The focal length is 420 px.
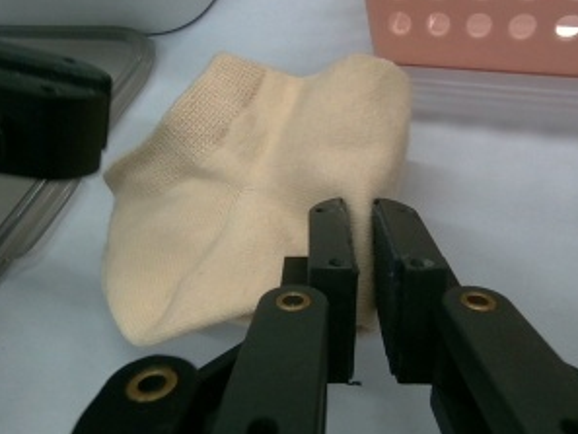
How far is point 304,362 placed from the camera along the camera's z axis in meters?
0.055

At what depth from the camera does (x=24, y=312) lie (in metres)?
0.159

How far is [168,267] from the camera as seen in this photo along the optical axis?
0.116 meters

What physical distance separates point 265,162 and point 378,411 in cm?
7.5

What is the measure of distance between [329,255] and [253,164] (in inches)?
2.22

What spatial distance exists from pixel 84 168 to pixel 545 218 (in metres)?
0.135

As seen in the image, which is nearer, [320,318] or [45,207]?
[320,318]

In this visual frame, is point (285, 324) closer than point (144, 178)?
Yes

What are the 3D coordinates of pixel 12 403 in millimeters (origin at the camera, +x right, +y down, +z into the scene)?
(-86, 58, 140)

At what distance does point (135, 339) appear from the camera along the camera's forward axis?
4.31 inches

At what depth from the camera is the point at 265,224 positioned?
106 mm

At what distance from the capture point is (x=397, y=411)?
109mm

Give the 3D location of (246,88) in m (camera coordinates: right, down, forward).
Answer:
(-0.013, -0.040, 0.134)

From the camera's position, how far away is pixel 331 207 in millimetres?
94

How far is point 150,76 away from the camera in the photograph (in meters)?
0.225

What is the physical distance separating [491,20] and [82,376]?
18.6 centimetres

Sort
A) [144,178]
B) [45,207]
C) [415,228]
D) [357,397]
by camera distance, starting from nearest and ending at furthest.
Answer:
[415,228] → [357,397] → [144,178] → [45,207]

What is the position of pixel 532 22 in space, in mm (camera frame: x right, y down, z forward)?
(87, -70, 143)

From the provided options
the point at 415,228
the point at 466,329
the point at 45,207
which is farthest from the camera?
the point at 45,207

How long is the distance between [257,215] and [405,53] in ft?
0.372

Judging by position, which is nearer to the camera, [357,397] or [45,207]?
[357,397]

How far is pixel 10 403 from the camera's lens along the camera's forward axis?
0.140 metres

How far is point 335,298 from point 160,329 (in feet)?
0.164
